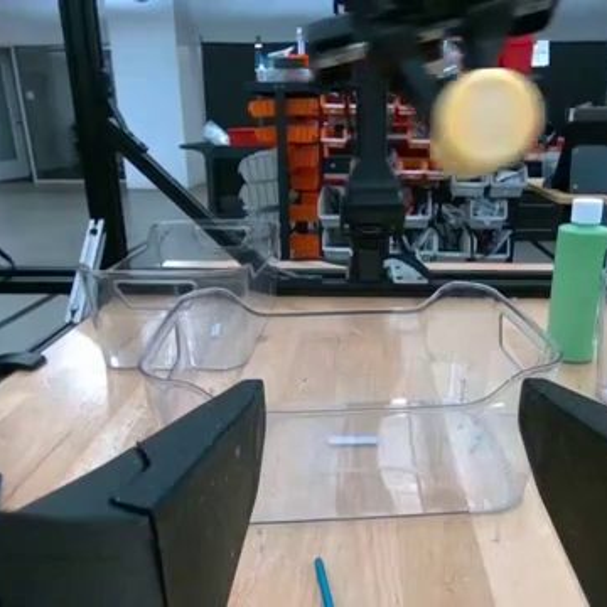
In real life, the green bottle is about 6.5 inches long.
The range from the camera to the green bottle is 21.0 inches.
